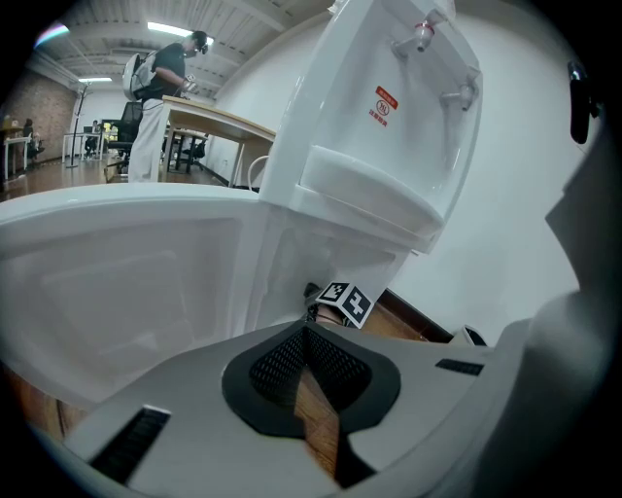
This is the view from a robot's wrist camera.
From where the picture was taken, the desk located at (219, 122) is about 73.0 centimeters away.
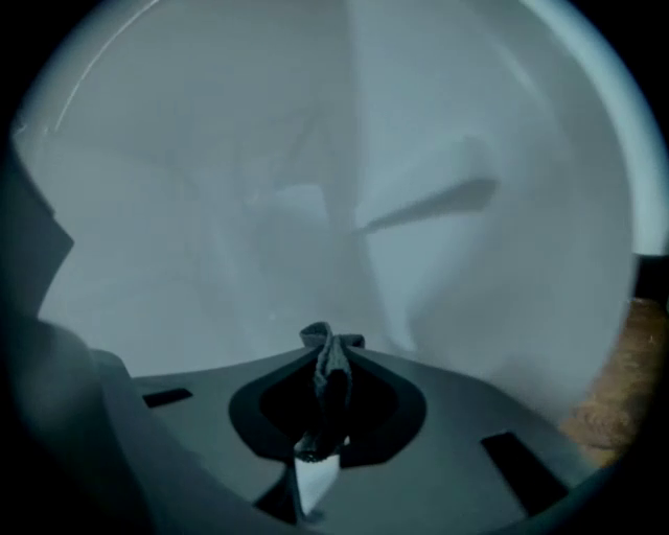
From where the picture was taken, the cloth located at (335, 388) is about 8.0 centimeters away.
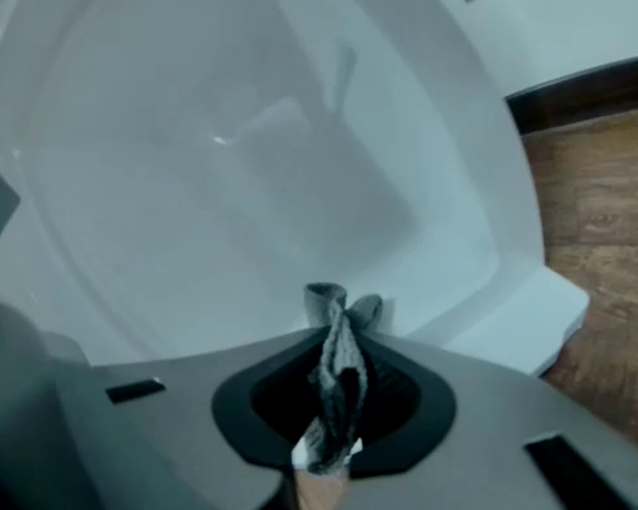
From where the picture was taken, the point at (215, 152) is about 20.8 centimeters away.
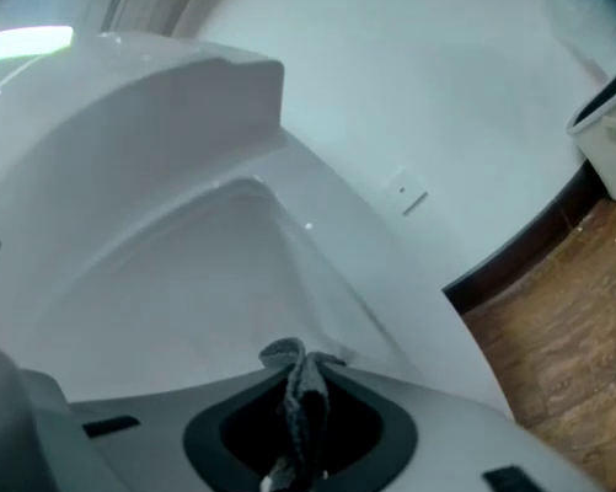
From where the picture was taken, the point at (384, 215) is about 51.5 centimeters away.
